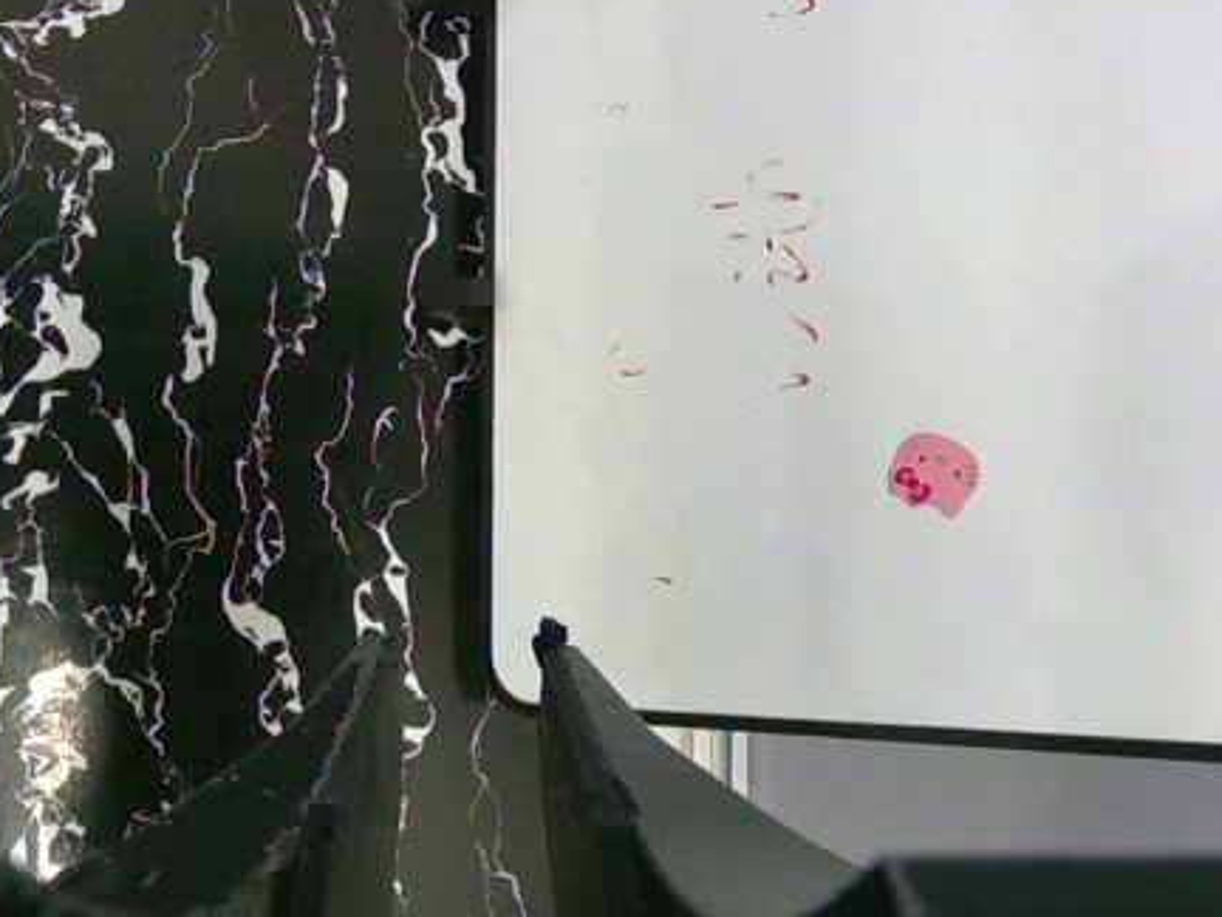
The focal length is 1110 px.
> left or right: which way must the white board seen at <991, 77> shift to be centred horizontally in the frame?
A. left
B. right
A.
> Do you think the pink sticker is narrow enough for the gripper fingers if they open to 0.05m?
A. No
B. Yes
B.
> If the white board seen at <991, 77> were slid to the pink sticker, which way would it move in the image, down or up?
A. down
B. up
A.
